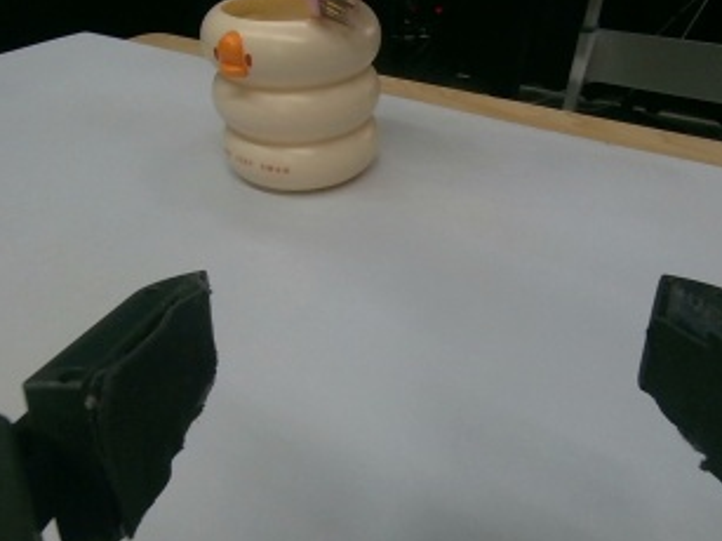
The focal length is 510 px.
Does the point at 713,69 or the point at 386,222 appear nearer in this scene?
the point at 386,222

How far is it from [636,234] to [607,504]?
16.7 cm

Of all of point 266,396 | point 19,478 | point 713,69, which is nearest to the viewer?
point 19,478

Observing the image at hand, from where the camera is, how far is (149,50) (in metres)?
0.559

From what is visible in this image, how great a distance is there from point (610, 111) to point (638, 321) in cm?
191.6

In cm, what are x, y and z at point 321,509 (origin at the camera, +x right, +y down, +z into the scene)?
(-1.3, 7.8, 16.6)

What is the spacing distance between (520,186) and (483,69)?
1672 mm

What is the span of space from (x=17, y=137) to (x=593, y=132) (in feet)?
1.511

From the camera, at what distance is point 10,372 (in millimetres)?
213

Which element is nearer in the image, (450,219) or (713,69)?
(450,219)

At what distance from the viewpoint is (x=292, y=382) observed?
0.206 metres

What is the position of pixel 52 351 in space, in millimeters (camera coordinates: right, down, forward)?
(-132, 35, 222)

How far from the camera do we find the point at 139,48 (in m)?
0.564

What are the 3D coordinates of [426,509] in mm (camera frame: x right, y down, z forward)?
(22, 78, 165)

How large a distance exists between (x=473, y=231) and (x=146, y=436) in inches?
9.36

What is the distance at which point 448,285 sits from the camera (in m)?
0.250

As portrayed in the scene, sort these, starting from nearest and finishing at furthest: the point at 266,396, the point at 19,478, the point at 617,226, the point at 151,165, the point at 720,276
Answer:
1. the point at 19,478
2. the point at 266,396
3. the point at 720,276
4. the point at 617,226
5. the point at 151,165

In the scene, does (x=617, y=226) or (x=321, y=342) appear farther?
(x=617, y=226)

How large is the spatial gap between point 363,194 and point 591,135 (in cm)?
23.3

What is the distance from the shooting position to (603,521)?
0.525 feet

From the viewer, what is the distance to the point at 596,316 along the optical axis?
231 mm

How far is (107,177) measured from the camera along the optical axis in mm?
340

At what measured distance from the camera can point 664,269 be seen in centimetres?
25.5
